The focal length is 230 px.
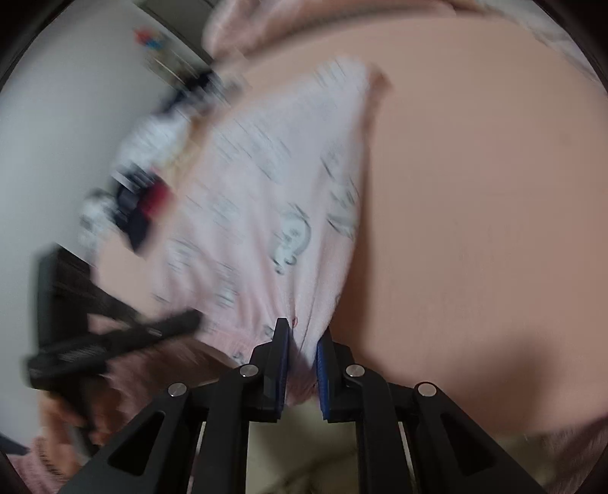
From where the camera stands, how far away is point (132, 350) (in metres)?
0.117

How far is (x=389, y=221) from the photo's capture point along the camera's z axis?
14.1 cm

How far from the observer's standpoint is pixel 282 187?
191 mm

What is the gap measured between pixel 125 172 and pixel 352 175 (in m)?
0.499

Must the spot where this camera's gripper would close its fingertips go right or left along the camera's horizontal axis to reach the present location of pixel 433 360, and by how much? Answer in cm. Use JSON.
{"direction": "right", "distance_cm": 6.6}

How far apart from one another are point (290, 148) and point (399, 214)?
13.3 centimetres

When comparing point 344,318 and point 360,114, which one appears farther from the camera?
point 360,114

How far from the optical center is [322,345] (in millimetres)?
98

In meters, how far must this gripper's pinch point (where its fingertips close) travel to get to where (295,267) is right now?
0.036

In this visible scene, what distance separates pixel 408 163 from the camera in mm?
148

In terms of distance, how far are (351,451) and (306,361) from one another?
6.6 cm

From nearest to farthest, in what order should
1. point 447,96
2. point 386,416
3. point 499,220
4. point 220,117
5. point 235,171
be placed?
point 386,416 → point 499,220 → point 447,96 → point 235,171 → point 220,117

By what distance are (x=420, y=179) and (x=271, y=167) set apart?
0.139 meters

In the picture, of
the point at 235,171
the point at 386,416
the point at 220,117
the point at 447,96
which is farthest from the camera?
the point at 220,117

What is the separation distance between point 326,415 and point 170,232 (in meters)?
0.330

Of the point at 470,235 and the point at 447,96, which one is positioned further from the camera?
the point at 447,96

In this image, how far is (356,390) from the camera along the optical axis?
0.235 ft

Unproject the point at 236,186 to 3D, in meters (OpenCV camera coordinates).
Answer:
(-0.070, -0.084, 0.237)

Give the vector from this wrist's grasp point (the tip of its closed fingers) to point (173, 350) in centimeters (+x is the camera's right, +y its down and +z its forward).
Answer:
(-10.5, 3.3, 3.2)

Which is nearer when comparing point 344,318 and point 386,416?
point 386,416

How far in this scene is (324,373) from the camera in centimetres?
8.0

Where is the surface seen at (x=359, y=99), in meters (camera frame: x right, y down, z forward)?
(0.059, -0.169, 0.193)

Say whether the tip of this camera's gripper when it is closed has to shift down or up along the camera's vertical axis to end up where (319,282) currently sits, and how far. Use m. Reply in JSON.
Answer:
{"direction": "up", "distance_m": 0.027}

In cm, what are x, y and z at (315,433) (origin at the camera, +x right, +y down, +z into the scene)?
(0.8, 10.2, 11.7)

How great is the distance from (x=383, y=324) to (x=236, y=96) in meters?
0.577

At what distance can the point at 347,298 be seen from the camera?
13.9 centimetres

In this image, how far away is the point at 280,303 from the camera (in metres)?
0.136
